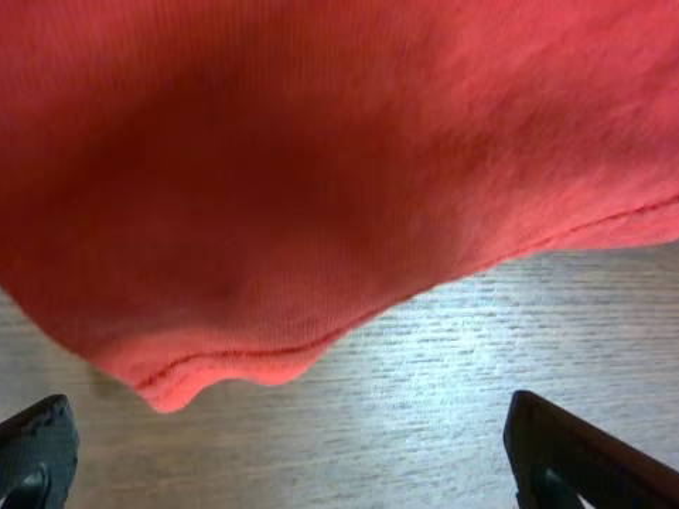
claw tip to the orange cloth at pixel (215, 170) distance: 5.2 cm
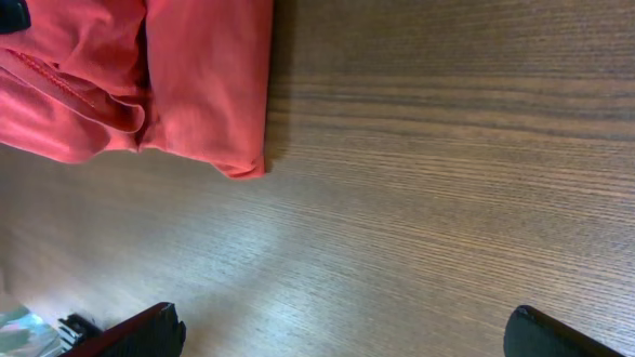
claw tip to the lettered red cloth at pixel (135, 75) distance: 30.4 cm
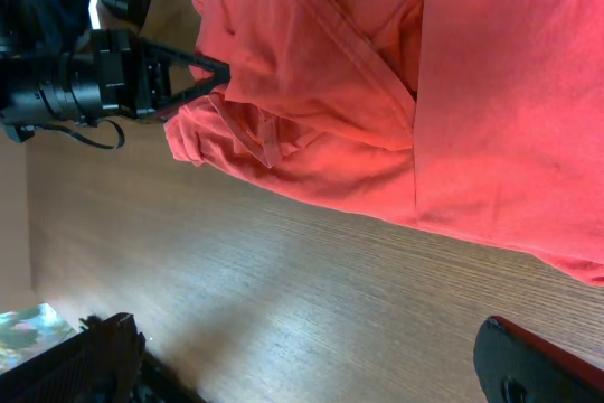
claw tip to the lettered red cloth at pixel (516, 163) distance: 16.5 cm
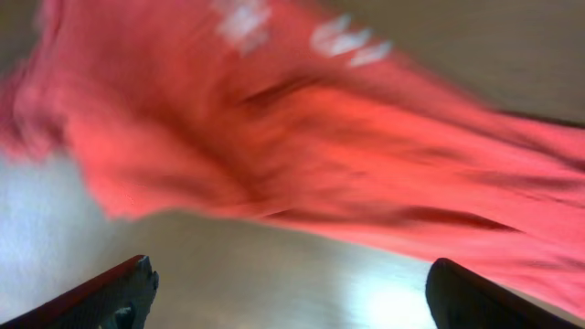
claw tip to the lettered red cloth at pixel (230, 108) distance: 21.3 cm
